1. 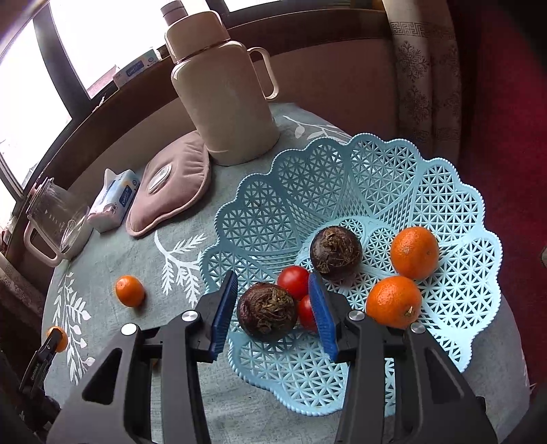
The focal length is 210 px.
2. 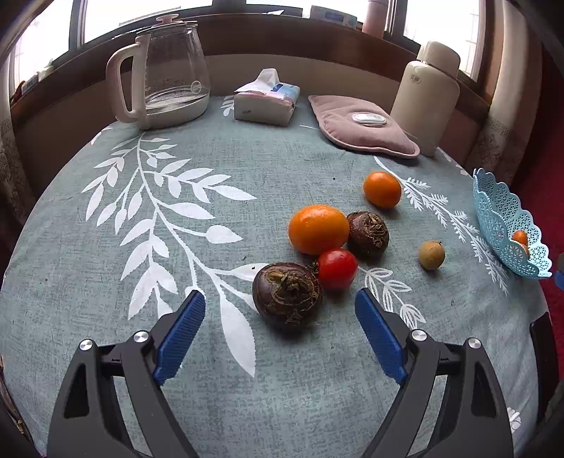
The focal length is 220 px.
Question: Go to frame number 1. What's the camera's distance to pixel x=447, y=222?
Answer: 128 millimetres.

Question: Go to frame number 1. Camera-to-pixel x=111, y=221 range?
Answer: 319 millimetres.

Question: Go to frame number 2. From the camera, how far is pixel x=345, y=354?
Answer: 116 millimetres.

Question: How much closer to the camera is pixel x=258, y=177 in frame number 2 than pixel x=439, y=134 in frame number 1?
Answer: 320 millimetres.

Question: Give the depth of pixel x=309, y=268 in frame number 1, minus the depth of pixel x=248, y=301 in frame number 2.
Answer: 40 millimetres.

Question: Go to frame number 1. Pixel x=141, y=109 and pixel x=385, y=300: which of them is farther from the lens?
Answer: Pixel x=141, y=109.

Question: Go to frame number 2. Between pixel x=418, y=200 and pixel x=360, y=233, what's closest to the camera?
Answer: Pixel x=360, y=233.

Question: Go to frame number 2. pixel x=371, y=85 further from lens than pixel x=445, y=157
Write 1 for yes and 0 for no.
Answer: 1

